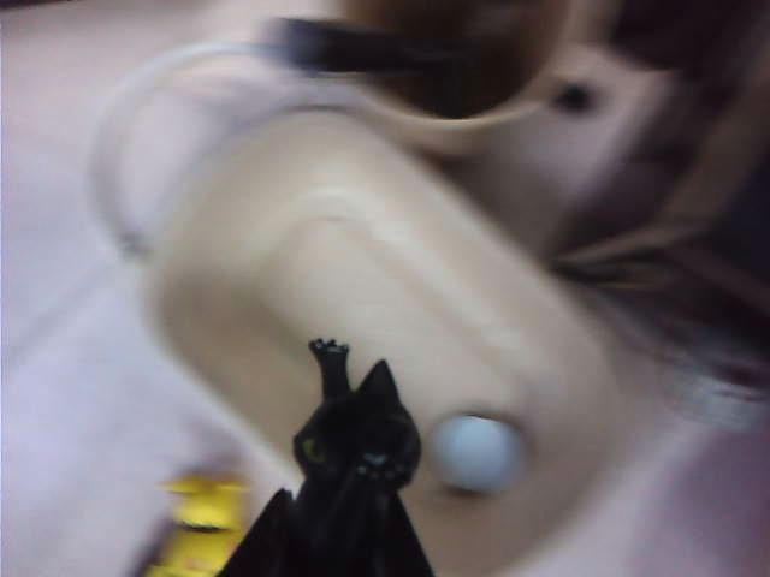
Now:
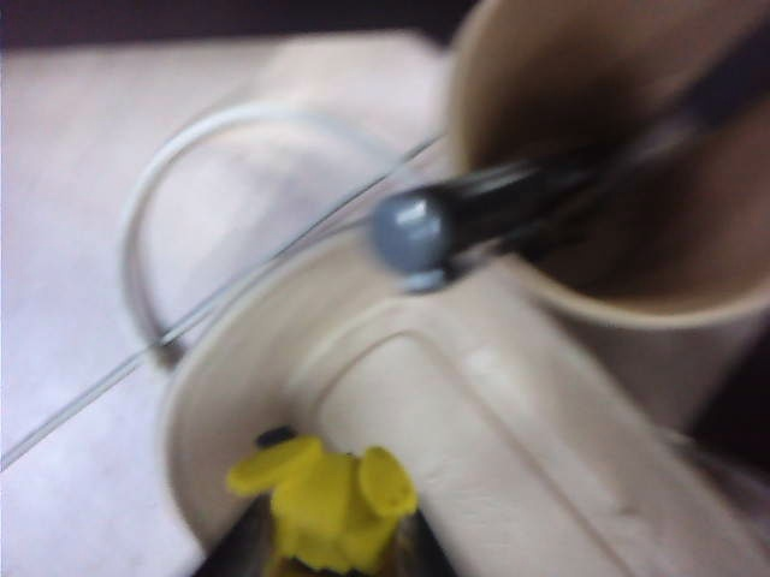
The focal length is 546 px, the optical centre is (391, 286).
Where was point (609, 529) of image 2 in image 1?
[492, 341]
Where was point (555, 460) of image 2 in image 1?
[448, 297]
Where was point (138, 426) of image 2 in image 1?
[121, 319]
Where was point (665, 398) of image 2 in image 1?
[523, 240]
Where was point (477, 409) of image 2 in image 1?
[387, 268]
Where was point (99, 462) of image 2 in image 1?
[91, 353]
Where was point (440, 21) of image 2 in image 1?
out of view
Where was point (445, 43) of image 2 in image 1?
out of view
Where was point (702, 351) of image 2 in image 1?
[545, 203]
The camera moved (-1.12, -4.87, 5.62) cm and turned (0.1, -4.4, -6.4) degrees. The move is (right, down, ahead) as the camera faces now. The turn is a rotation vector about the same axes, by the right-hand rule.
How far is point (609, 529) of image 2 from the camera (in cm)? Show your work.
In image 1: (492, 341)
Lens distortion: small
Corrected for the turn = (492, 341) rotated by (-0.1, 4.4, 6.4) degrees = (529, 356)
Parallax in y = 356 - 529 = -173 px
Pixels from centre = 356 - 286 = 70 px
Depth = (focal length · move down - pixels from centre · move ahead) / parallax = (546 · (-4.87) - 70 · 5.62) / (-173) = (-2659.02 - 393.4) / (-173) = -3052.42 / (-173) = 17.6 cm
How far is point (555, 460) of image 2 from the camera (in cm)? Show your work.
In image 1: (448, 297)
Lens distortion: small
Corrected for the turn = (448, 297) rotated by (-0.1, 4.4, 6.4) degrees = (489, 307)
Parallax in y = 307 - 460 = -153 px
Pixels from centre = 307 - 286 = 21 px
Depth = (focal length · move down - pixels from centre · move ahead) / parallax = (546 · (-4.87) - 21 · 5.62) / (-153) = (-2659.02 - 118.02) / (-153) = -2777.04 / (-153) = 18.2 cm
